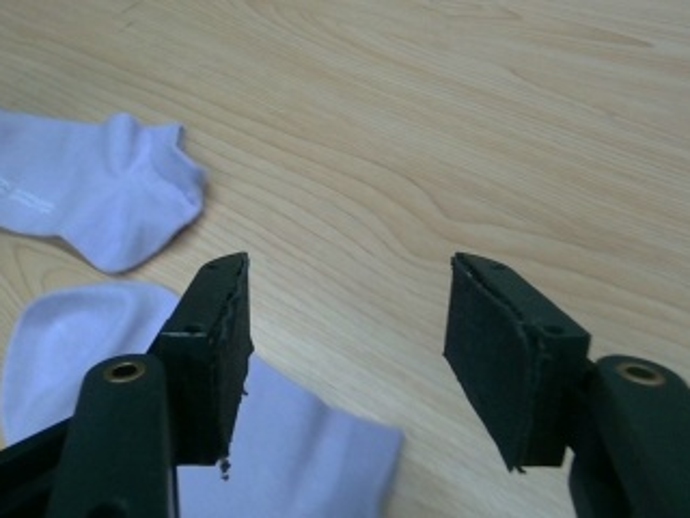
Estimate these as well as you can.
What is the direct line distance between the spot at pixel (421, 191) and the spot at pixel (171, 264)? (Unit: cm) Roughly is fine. Somewhere around 12 centimeters.
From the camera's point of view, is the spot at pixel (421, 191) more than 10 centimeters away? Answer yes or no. yes
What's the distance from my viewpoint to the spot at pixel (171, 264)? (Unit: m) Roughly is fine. Somewhere near 0.20 meters.
